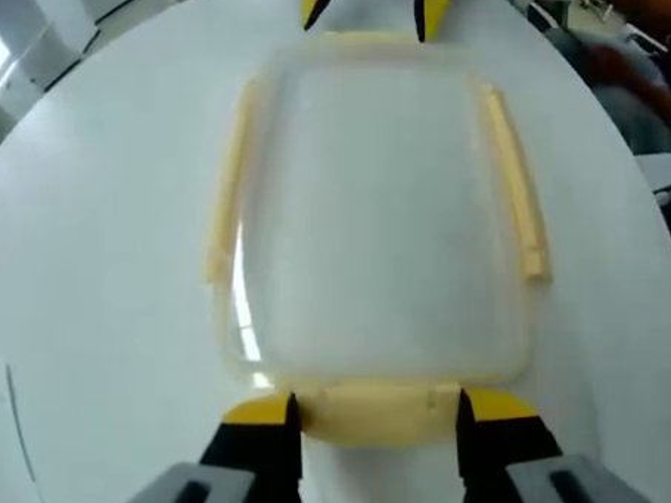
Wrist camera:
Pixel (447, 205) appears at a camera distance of 5.5 inches.
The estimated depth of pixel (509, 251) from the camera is 5.1 inches.
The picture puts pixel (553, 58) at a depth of 6.7 inches.
